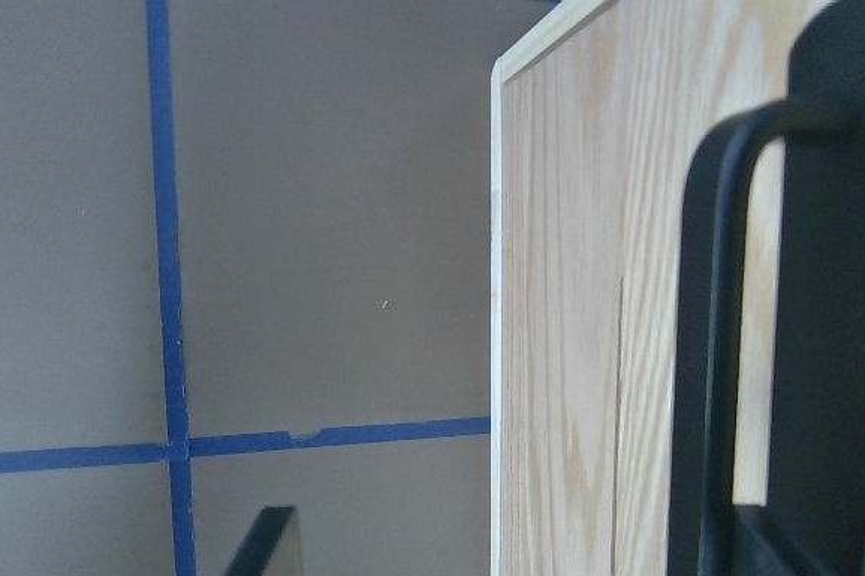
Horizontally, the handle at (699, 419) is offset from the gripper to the right.
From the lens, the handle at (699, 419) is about fourteen centimetres away.
